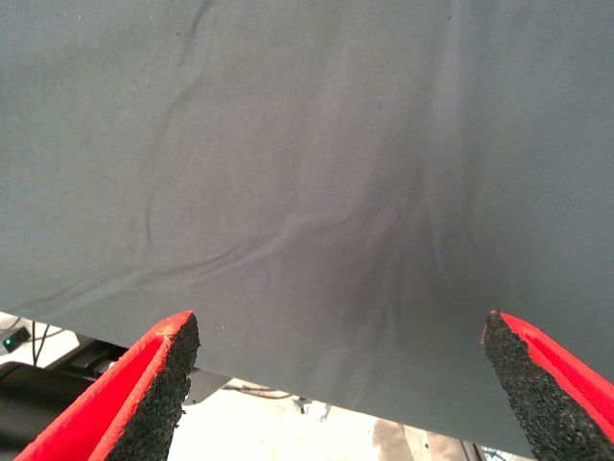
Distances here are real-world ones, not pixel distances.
The direct distance between pixel (590, 109) and pixel (397, 280) works out to 141 millimeters.
The direct distance between pixel (507, 116) and pixel (19, 379) works out to 659 millimeters.
The direct distance between pixel (394, 227) and pixel (471, 220) works out to 45 millimeters.
Pixel (507, 116) has a depth from the camera of 199 millimeters.
Checking pixel (394, 227) against pixel (19, 379), the farther from the camera turns out to be pixel (19, 379).
Seen from the camera, pixel (262, 66) lies at a depth of 196 millimeters.
The depth of pixel (590, 109) is 196 millimeters.
Seen from the camera, pixel (471, 220) lies at a depth of 219 millimeters.
